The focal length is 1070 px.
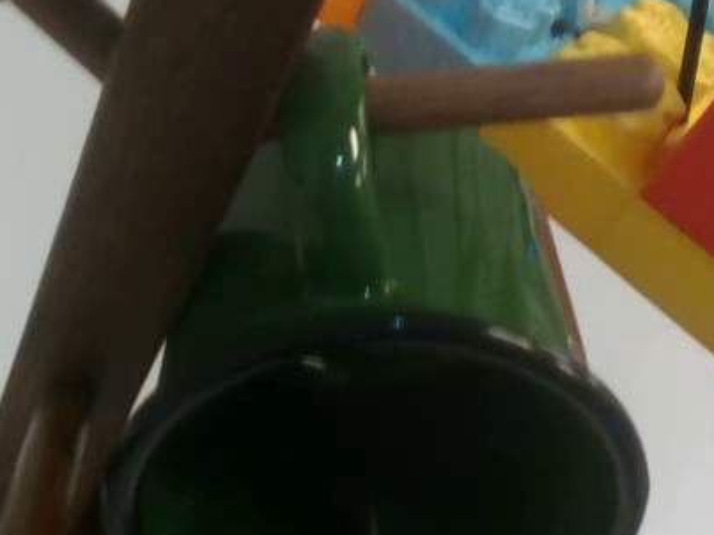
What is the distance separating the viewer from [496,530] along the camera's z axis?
0.207 metres

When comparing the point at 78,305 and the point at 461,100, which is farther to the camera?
the point at 78,305

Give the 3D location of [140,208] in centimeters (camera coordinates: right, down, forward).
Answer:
(-3.3, -0.9, 16.6)

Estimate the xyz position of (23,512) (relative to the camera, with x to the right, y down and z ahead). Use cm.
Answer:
(-4.6, 3.4, 15.3)

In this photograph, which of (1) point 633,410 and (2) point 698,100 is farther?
(2) point 698,100

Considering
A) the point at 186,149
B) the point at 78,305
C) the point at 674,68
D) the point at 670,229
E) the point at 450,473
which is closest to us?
the point at 186,149

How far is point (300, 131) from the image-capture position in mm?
158

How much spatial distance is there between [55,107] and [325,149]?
0.417 metres

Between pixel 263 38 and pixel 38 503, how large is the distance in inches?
2.89

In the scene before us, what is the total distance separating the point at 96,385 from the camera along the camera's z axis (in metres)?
0.195

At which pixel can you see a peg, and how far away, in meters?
(521,89), 0.156 meters

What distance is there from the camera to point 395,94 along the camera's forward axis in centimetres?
16.3

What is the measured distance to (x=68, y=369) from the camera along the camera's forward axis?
19.3 centimetres

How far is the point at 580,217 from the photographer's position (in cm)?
99.3

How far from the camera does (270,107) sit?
154mm

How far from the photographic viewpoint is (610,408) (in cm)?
16.9

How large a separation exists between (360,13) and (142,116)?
2.960ft

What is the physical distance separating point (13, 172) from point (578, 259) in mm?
320
